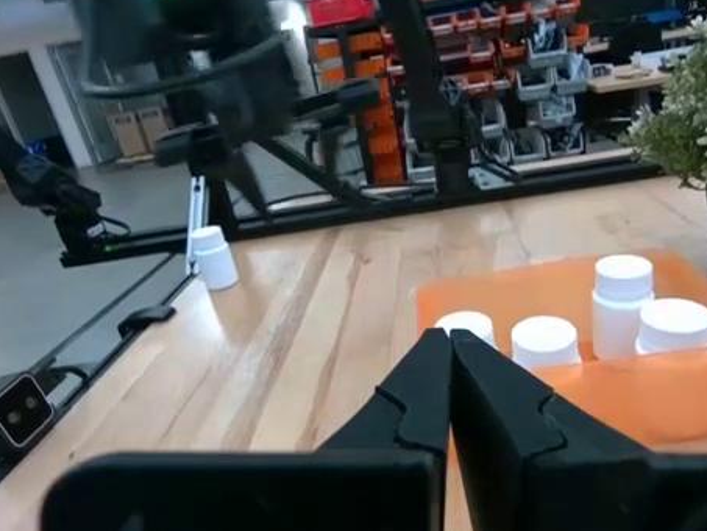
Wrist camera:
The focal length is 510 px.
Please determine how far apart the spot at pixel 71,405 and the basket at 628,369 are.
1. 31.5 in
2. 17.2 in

2

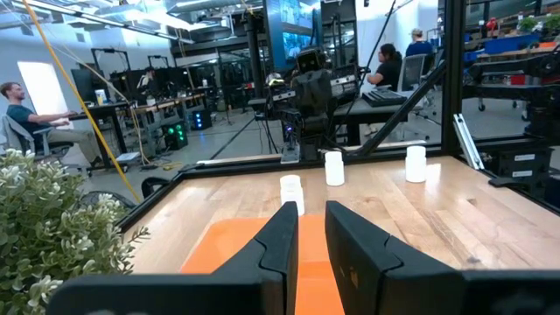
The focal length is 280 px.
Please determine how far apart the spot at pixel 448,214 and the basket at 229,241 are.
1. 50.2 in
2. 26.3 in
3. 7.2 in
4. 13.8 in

4

